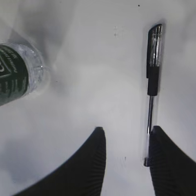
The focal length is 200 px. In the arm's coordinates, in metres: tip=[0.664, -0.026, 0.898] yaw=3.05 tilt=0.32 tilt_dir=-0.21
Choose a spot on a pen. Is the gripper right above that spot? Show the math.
Pen: at (152, 87)
Going straight down, the gripper lands at: (151, 84)
Offset right in the picture ≈ 0.001 m
Offset up in the picture ≈ -0.003 m
Picture right, in the arm's axes = (cos(yaw), sin(yaw)) = (cos(3.05), sin(3.05)) = (-0.996, 0.091)
Picture up, in the arm's axes = (-sin(yaw), cos(yaw)) = (-0.091, -0.996)
Move = offset right × picture right + offset up × picture up = 0.001 × (-0.996, 0.091) + (-0.003) × (-0.091, -0.996) = (-0.001, 0.003) m
New position = tip + move = (0.664, -0.026) + (-0.001, 0.003) = (0.663, -0.023) m
Distance to move = √((-0.001)² + 0.003²) = 0.003 m
Lined up (within 0.02 m)? 0.003 < 0.02, so yes
